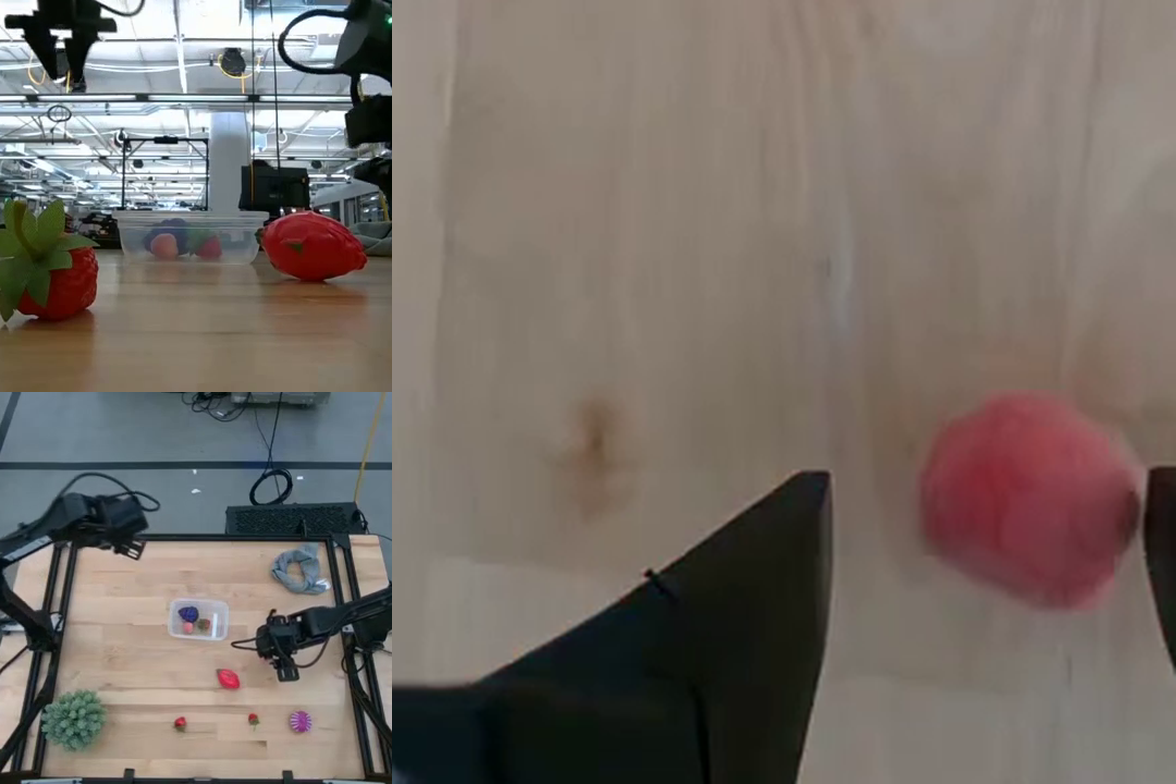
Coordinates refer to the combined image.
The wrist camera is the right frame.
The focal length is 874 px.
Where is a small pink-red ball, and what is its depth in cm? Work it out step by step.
Pixel: (1032, 501)
Edge pixels: (931, 446), (1129, 545)
Span in pixels = √((1129 − 931)² + (545 − 446)²) = 221 px
Actual span ≈ 3.1 cm
Depth = focal length × actual span / span in pixels = 874 × 3.1 / 221 = 12.3 cm
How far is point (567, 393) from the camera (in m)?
0.131
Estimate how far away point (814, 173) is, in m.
0.127
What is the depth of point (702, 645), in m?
0.063
